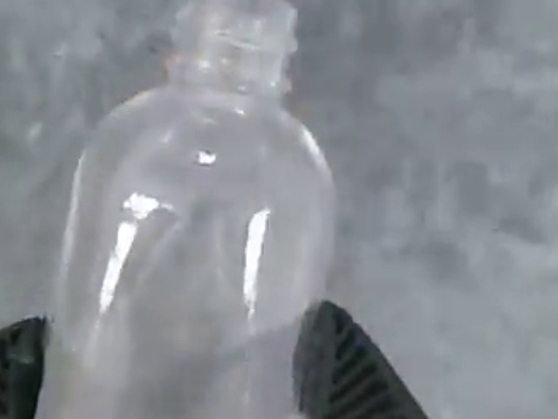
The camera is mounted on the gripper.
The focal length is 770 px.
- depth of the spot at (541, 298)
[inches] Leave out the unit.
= 8.8
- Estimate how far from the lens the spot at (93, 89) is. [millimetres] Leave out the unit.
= 178
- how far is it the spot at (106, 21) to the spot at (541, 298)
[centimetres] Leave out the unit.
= 13.9
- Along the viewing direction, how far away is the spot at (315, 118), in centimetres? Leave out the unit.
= 19.6
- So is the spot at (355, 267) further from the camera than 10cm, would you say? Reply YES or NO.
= YES
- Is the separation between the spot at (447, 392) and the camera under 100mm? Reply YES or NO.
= NO
